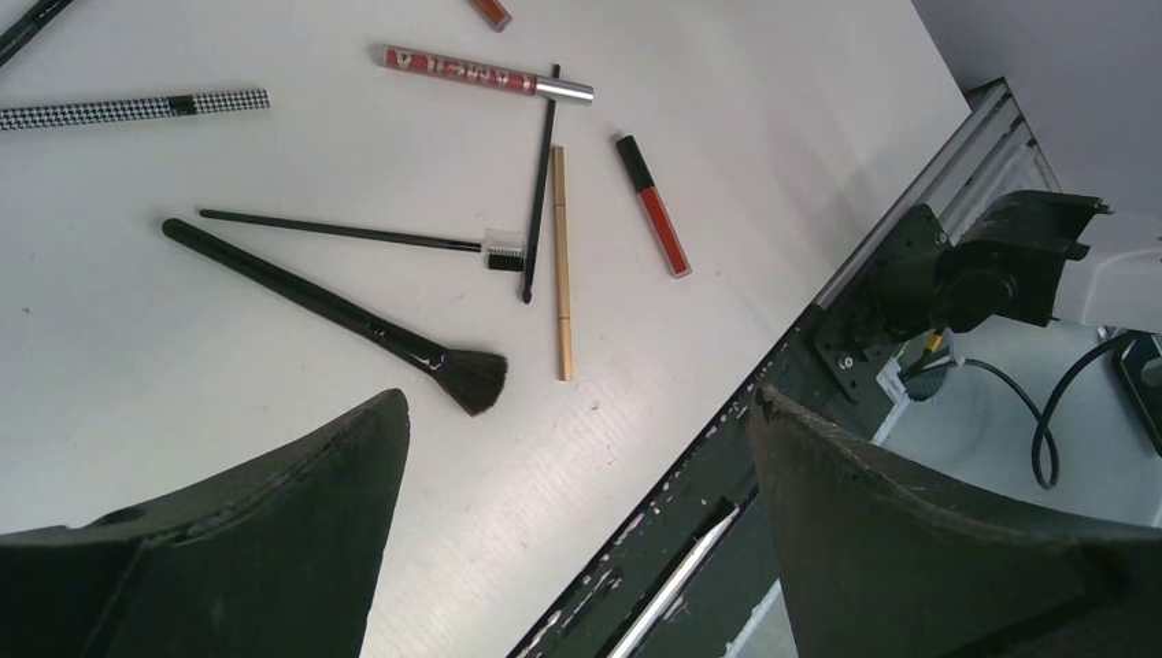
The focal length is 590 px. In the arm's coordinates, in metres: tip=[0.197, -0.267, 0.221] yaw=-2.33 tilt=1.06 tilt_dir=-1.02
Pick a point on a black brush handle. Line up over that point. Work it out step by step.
Black brush handle: at (404, 343)
Spot straight below the gripper: (425, 404)
Gap right in the picture: about -0.014 m
Gap up in the picture: about 0.034 m
Picture right, in the arm's axes = (cos(yaw), sin(yaw)) = (cos(-2.33), sin(-2.33)) = (-0.688, -0.725)
Picture up, in the arm's axes = (-sin(yaw), cos(yaw)) = (0.725, -0.688)
Move = gap right * picture right + gap up * picture up = -0.014 * (-0.688, -0.725) + 0.034 * (0.725, -0.688) = (0.034, -0.013) m
Target = tip + move = (0.197, -0.267) + (0.034, -0.013) = (0.231, -0.280) m
Distance to move = sqrt(0.034^2 + (-0.013)^2) = 0.036 m
Lined up before the move (within 0.02 m)? 0.036 >= 0.02, so no
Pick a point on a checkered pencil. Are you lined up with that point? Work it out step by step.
Checkered pencil: at (232, 102)
Spot straight below the gripper: (425, 404)
Gap right in the picture: about -0.108 m
Gap up in the picture: about 0.157 m
Picture right, in the arm's axes = (cos(yaw), sin(yaw)) = (cos(-2.33), sin(-2.33)) = (-0.688, -0.725)
Picture up, in the arm's axes = (-sin(yaw), cos(yaw)) = (0.725, -0.688)
Move = gap right * picture right + gap up * picture up = -0.108 * (-0.688, -0.725) + 0.157 * (0.725, -0.688) = (0.188, -0.030) m
Target = tip + move = (0.197, -0.267) + (0.188, -0.030) = (0.385, -0.297) m
Distance to move = sqrt(0.188^2 + (-0.030)^2) = 0.190 m
Lined up (within 0.02 m)? 0.190 >= 0.02, so no
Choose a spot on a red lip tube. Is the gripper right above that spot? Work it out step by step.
Red lip tube: at (626, 147)
Spot straight below the gripper: (425, 404)
Gap right in the picture: about 0.128 m
Gap up in the picture: about 0.175 m
Picture right, in the arm's axes = (cos(yaw), sin(yaw)) = (cos(-2.33), sin(-2.33)) = (-0.688, -0.725)
Picture up, in the arm's axes = (-sin(yaw), cos(yaw)) = (0.725, -0.688)
Move = gap right * picture right + gap up * picture up = 0.128 * (-0.688, -0.725) + 0.175 * (0.725, -0.688) = (0.039, -0.213) m
Target = tip + move = (0.197, -0.267) + (0.039, -0.213) = (0.236, -0.480) m
Distance to move = sqrt(0.039^2 + (-0.213)^2) = 0.217 m
Lined up (within 0.02 m)? 0.217 >= 0.02, so no
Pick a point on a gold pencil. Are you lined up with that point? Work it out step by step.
Gold pencil: at (558, 151)
Spot straight below the gripper: (425, 404)
Gap right in the picture: about 0.079 m
Gap up in the picture: about 0.164 m
Picture right, in the arm's axes = (cos(yaw), sin(yaw)) = (cos(-2.33), sin(-2.33)) = (-0.688, -0.725)
Picture up, in the arm's axes = (-sin(yaw), cos(yaw)) = (0.725, -0.688)
Move = gap right * picture right + gap up * picture up = 0.079 * (-0.688, -0.725) + 0.164 * (0.725, -0.688) = (0.065, -0.170) m
Target = tip + move = (0.197, -0.267) + (0.065, -0.170) = (0.262, -0.437) m
Distance to move = sqrt(0.065^2 + (-0.170)^2) = 0.182 m
Lined up (within 0.02 m)? 0.182 >= 0.02, so no
